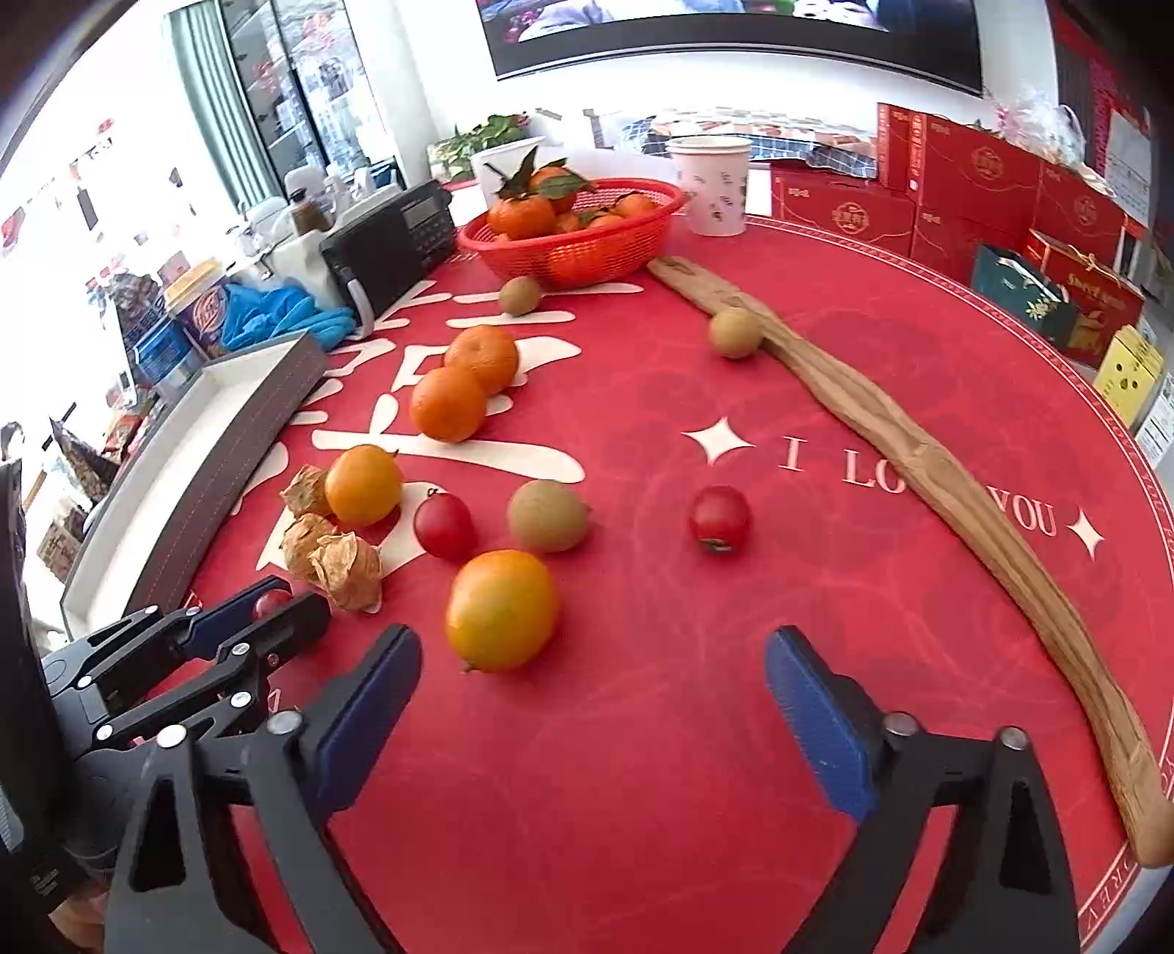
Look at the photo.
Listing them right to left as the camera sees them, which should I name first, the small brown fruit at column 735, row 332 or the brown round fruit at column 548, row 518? the small brown fruit
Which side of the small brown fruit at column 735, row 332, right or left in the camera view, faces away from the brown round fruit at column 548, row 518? right
